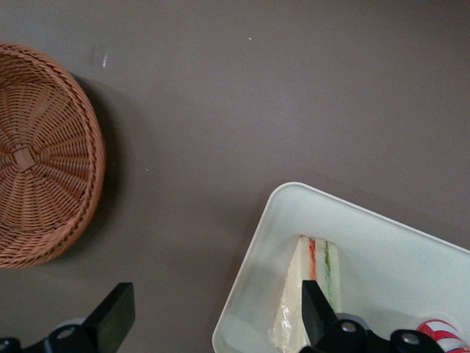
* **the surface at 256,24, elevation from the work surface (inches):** 0.0
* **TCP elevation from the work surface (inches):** 8.6
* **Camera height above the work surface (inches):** 14.7
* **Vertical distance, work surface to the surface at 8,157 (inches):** 0.6
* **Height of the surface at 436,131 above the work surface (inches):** 0.0
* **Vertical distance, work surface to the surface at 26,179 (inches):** 0.6
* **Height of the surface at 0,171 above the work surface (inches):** 0.7
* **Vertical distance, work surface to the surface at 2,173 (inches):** 0.6
